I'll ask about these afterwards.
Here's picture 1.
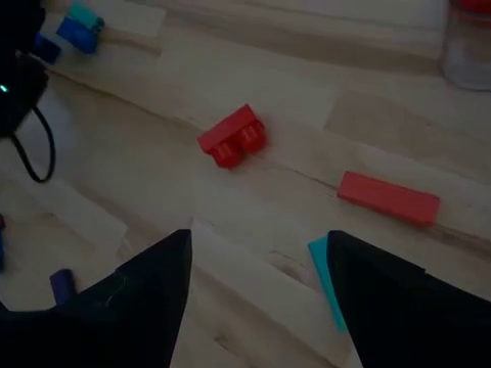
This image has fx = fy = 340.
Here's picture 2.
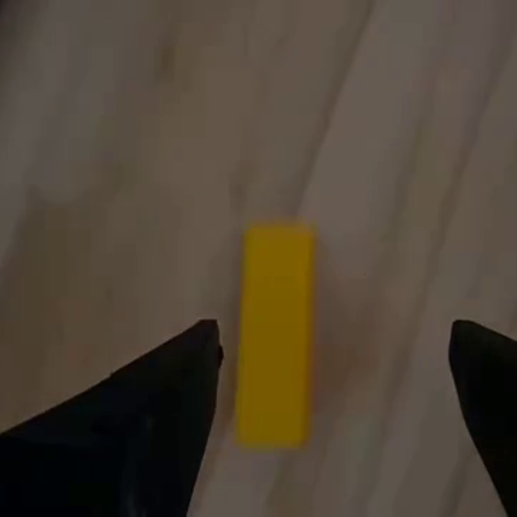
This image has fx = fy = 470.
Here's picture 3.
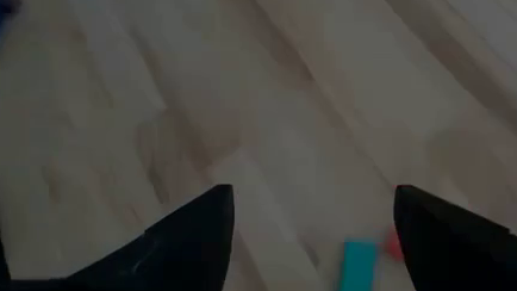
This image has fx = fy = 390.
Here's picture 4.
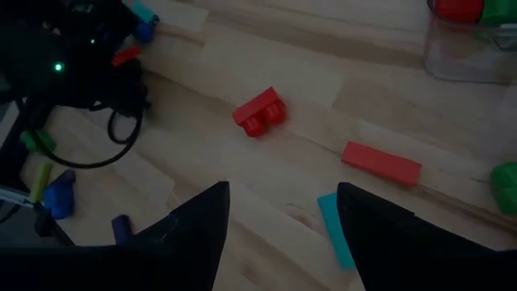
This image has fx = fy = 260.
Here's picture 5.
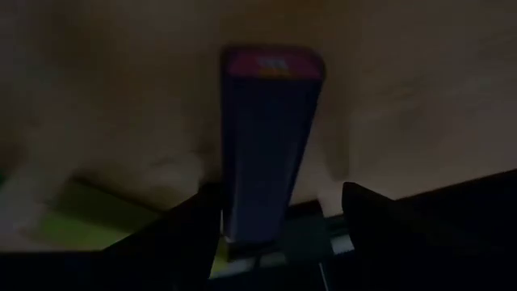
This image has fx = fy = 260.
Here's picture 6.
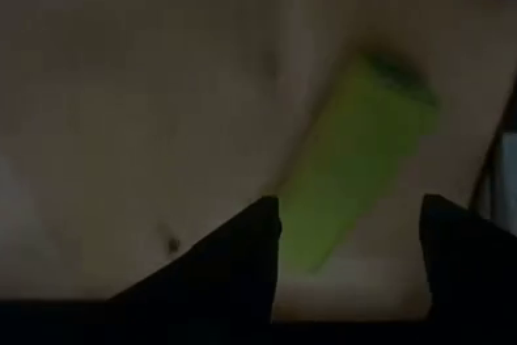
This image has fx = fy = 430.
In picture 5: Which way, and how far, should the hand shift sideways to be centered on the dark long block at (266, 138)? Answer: 0.3 in left, more or less.
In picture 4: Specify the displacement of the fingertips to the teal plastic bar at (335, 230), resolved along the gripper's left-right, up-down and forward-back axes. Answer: 2.7 in right, 5.0 in down and 5.3 in forward to get there.
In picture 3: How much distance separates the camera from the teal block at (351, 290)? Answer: Roughly 11.9 in.
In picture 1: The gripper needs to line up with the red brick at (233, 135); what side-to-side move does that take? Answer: Roughly 0.3 in left.
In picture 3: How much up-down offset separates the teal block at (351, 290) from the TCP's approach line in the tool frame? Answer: Shift 6.4 in down to line up.
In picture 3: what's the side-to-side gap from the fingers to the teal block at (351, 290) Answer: 1.8 in right to line up with the teal block at (351, 290).
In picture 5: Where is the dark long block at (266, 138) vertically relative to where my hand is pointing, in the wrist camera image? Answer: Just 1.3 in up.
